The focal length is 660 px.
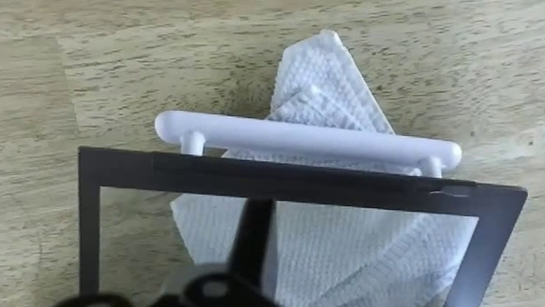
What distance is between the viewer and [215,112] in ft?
1.458

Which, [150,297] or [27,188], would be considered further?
[150,297]

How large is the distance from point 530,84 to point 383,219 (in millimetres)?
140

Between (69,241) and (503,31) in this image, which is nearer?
(503,31)

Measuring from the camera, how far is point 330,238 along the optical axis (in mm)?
459

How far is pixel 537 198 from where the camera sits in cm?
48.3

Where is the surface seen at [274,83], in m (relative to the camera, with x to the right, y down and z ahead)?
(0.002, -0.047, 0.438)

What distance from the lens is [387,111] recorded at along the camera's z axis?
0.449 meters

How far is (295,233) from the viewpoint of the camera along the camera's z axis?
1.495 feet

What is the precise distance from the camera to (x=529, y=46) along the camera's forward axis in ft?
1.436

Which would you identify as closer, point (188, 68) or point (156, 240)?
point (188, 68)

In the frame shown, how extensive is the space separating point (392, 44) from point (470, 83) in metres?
0.064

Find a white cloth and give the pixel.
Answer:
(335, 249)

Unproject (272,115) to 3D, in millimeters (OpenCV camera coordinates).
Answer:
(1, -25, 435)

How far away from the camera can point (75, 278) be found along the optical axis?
48.9 centimetres

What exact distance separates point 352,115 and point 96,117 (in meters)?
0.168

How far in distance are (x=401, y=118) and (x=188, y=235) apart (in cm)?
16.5

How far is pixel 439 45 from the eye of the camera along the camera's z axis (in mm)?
433
